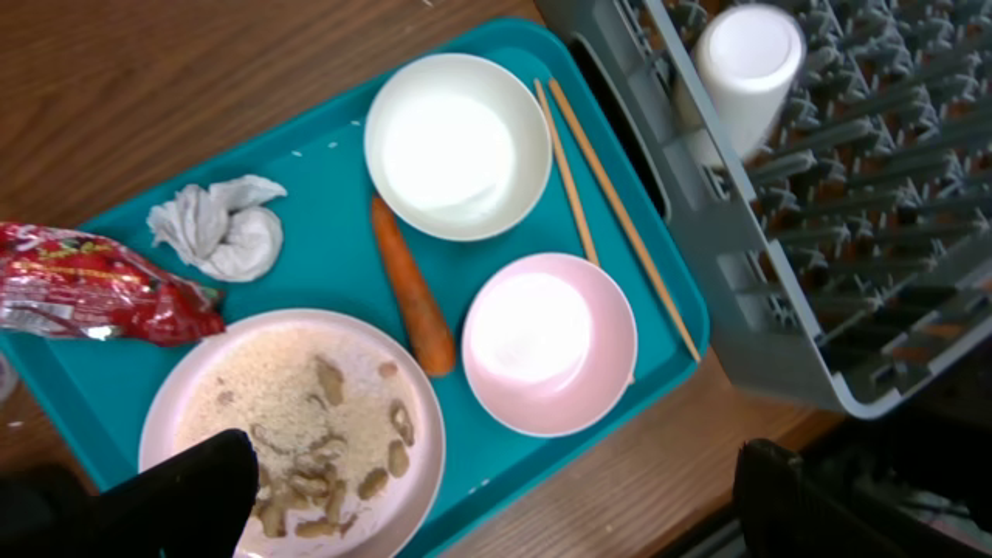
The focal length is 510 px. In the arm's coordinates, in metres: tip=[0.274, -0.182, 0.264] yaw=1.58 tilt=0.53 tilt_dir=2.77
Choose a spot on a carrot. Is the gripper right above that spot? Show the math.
Carrot: pixel (428, 332)
Going straight down, the gripper lands at: (417, 343)
Offset right in the picture ≈ 0.007 m
Offset up in the picture ≈ 0.007 m
Picture right, in the arm's axes = (cos(yaw), sin(yaw)) = (cos(1.58), sin(1.58)) = (-0.009, 1.000)
Picture up, in the arm's axes = (-sin(yaw), cos(yaw)) = (-1.000, -0.009)
Move = offset right · picture right + offset up · picture up = 0.007 · (-0.009, 1.000) + 0.007 · (-1.000, -0.009) = (-0.007, 0.007) m
Goal = tip + move = (0.274, -0.182) + (-0.007, 0.007) = (0.267, -0.175) m
Length of the move = √((-0.007)² + 0.007²) = 0.010 m
Lined up (within 0.02 m)? 0.010 < 0.02, so yes
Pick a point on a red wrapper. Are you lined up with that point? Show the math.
Red wrapper: pixel (84, 289)
Going straight down, the gripper lands at: (417, 343)
Offset right in the picture ≈ -0.197 m
Offset up in the picture ≈ 0.033 m
Picture right, in the arm's axes = (cos(yaw), sin(yaw)) = (cos(1.58), sin(1.58)) = (-0.009, 1.000)
Picture up, in the arm's axes = (-sin(yaw), cos(yaw)) = (-1.000, -0.009)
Move = offset right · picture right + offset up · picture up = -0.197 · (-0.009, 1.000) + 0.033 · (-1.000, -0.009) = (-0.031, -0.197) m
Goal = tip + move = (0.274, -0.182) + (-0.031, -0.197) = (0.243, -0.379) m
Length of the move = √((-0.031)² + (-0.197)²) = 0.199 m
Lined up (within 0.02 m)? 0.199 ≥ 0.02, so no
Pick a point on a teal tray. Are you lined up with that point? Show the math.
Teal tray: pixel (95, 380)
Going straight down, the gripper lands at: (417, 343)
Offset right in the picture ≈ -0.201 m
Offset up in the picture ≈ -0.025 m
Picture right, in the arm's axes = (cos(yaw), sin(yaw)) = (cos(1.58), sin(1.58)) = (-0.009, 1.000)
Picture up, in the arm's axes = (-sin(yaw), cos(yaw)) = (-1.000, -0.009)
Move = offset right · picture right + offset up · picture up = -0.201 · (-0.009, 1.000) + (-0.025) · (-1.000, -0.009) = (0.027, -0.201) m
Goal = tip + move = (0.274, -0.182) + (0.027, -0.201) = (0.301, -0.383) m
Length of the move = √(0.027² + (-0.201)²) = 0.203 m
Lined up (within 0.02 m)? 0.203 ≥ 0.02, so no
